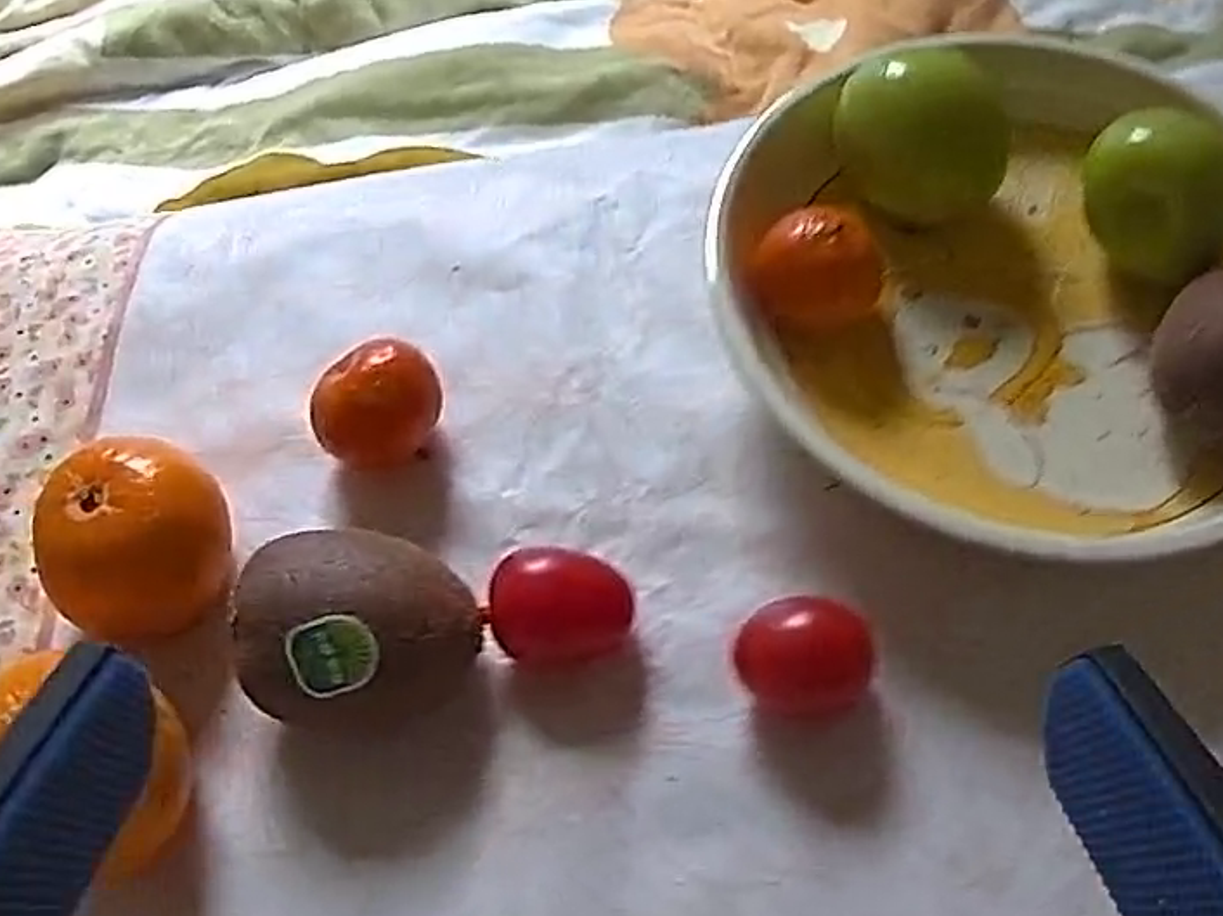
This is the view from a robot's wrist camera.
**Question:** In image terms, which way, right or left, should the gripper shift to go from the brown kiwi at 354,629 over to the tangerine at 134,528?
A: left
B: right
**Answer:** A

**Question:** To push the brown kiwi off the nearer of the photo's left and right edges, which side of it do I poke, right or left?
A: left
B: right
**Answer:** B

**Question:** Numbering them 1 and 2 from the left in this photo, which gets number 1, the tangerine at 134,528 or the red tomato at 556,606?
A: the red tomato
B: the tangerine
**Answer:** B

